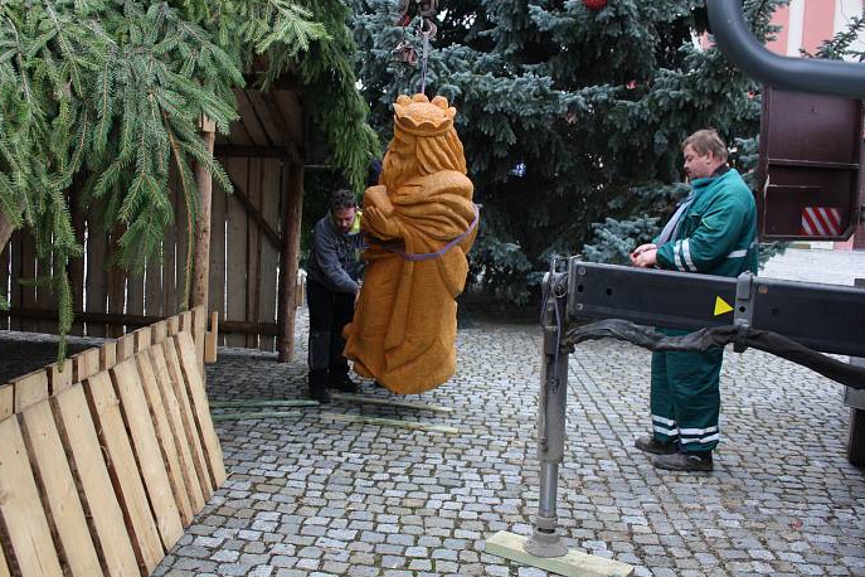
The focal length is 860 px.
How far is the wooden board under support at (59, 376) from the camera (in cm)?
308.0
